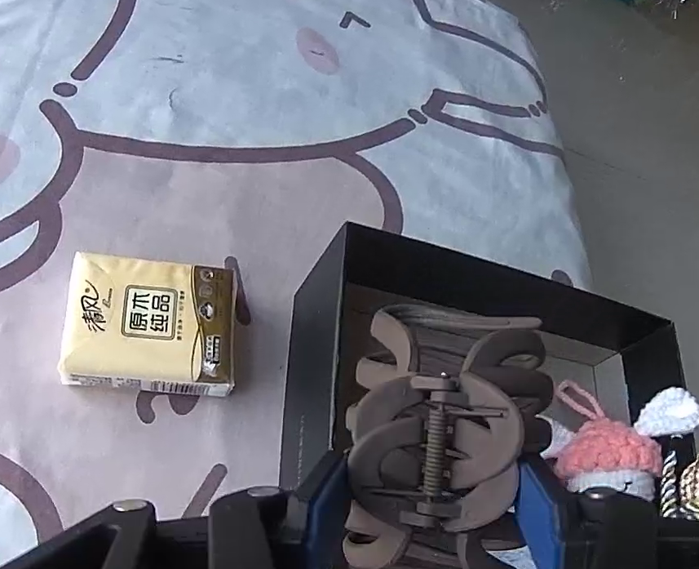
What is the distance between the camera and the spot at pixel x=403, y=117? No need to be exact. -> 40 cm
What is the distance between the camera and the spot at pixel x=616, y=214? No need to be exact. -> 74 cm
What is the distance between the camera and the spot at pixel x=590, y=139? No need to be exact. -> 80 cm
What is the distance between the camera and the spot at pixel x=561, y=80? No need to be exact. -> 84 cm
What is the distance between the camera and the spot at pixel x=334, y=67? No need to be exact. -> 40 cm
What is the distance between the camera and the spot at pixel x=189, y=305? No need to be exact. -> 25 cm
